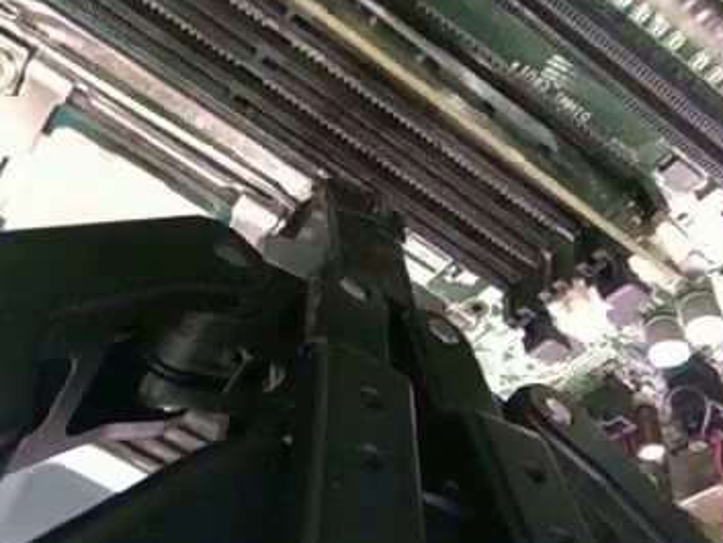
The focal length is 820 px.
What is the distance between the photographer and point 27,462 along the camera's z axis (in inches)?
3.45

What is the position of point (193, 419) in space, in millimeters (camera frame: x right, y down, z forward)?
(-24, 21, 115)

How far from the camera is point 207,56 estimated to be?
0.152 metres

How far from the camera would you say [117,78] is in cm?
15.7

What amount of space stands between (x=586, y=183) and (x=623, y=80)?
0.027m

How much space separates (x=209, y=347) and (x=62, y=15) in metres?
0.082

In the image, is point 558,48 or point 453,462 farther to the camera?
point 558,48

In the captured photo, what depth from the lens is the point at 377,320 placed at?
0.377 feet

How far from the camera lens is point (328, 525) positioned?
7.0 cm

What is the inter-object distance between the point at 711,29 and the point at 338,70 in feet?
0.205

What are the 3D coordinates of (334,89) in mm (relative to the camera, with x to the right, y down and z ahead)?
(-5, -34, 152)

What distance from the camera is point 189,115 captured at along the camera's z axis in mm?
161

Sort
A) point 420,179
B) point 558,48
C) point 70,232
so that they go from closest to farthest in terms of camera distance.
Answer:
point 70,232 → point 558,48 → point 420,179

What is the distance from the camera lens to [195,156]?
165 millimetres

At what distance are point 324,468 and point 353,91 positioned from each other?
0.304ft

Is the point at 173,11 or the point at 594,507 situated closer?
the point at 594,507

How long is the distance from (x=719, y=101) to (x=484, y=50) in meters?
0.041

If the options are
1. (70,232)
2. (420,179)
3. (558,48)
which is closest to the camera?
(70,232)

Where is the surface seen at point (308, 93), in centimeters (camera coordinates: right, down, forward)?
(-1.0, -3.4, 15.3)

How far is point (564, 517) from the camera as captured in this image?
87 mm

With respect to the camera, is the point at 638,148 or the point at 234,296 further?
the point at 638,148

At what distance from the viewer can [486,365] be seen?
0.198 meters

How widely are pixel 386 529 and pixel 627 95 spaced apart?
9.4 centimetres
